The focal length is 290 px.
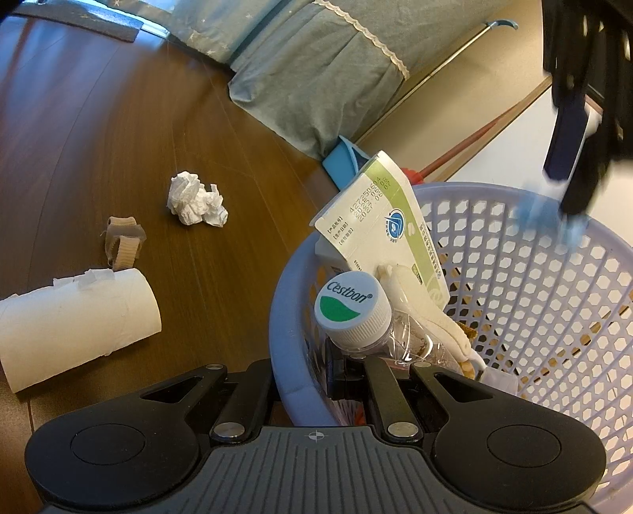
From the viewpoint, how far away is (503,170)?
422mm

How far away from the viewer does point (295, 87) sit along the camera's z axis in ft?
2.101

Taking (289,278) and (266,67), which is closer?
(289,278)

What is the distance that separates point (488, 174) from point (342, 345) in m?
0.486

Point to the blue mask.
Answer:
(548,218)

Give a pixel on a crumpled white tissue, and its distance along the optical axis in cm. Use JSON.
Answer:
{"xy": [198, 200], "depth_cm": 26.2}

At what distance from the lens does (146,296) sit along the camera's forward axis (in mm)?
167

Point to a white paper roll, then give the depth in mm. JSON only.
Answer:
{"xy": [75, 316], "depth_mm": 120}

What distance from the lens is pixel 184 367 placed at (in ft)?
0.602

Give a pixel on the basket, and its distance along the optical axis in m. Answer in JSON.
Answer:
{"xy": [285, 316], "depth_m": 0.115}

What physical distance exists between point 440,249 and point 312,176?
19.94 inches

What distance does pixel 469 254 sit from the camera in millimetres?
211

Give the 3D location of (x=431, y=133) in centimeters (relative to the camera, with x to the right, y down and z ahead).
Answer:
(36.9, -48.4, 83.3)

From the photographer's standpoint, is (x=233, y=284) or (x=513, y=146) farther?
(x=513, y=146)

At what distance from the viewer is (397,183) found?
166mm

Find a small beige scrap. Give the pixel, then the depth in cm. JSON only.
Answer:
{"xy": [123, 245], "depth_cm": 17.6}

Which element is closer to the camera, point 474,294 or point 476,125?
point 474,294

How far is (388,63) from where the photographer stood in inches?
23.47

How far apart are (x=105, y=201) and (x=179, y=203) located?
72 millimetres

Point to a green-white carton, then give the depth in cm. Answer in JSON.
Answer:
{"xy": [380, 225], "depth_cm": 16.5}

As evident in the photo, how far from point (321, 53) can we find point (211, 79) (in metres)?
0.309

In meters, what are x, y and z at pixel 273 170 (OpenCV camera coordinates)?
(-0.082, -0.204, 0.515)

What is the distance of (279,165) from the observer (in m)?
0.553
